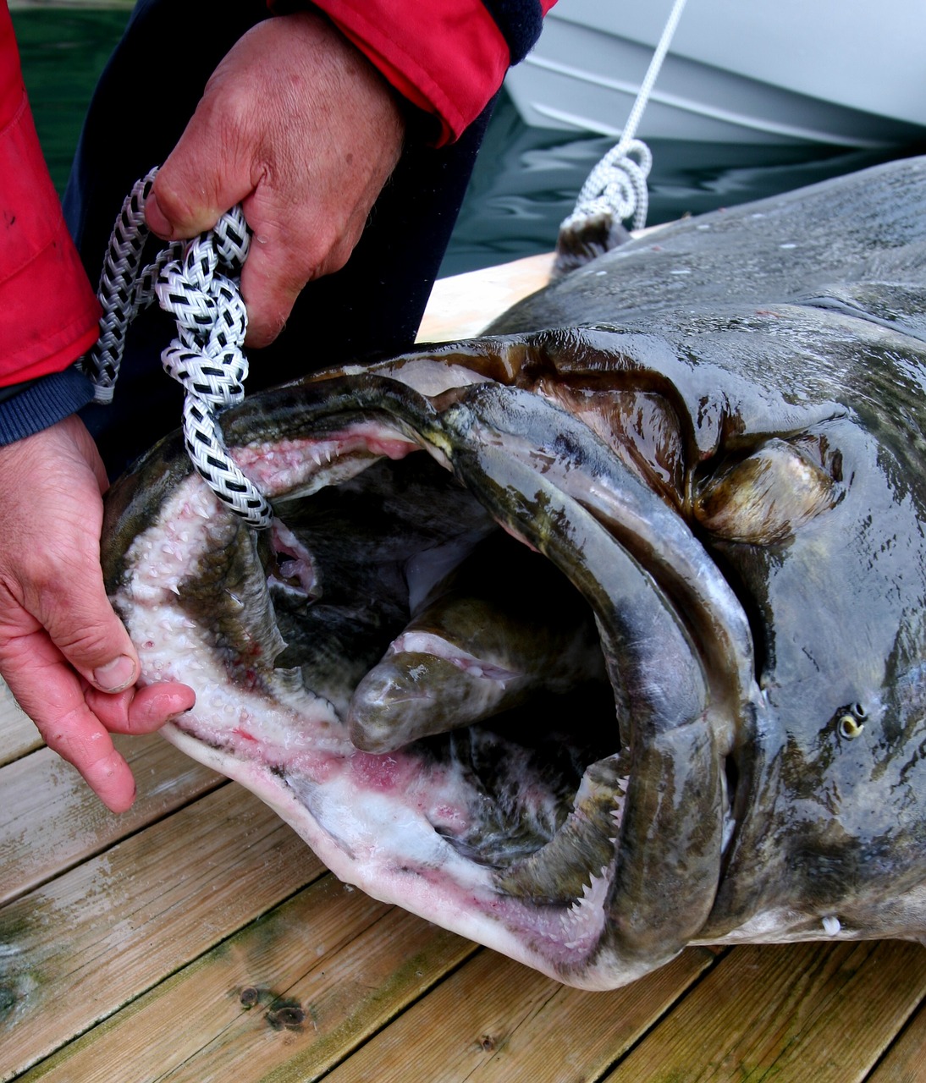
Query: depth of the black and white braided rope seen at 195,341
Result: 66.3 centimeters
